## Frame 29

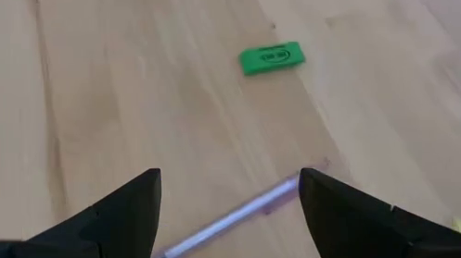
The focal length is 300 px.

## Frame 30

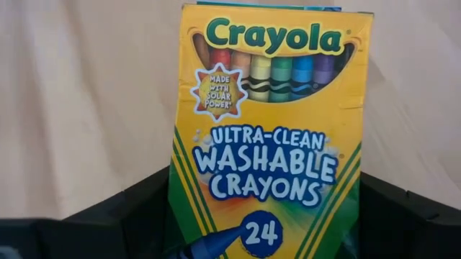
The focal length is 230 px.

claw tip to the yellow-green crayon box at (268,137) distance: 33mm.
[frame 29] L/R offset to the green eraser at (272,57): Right: 46mm.
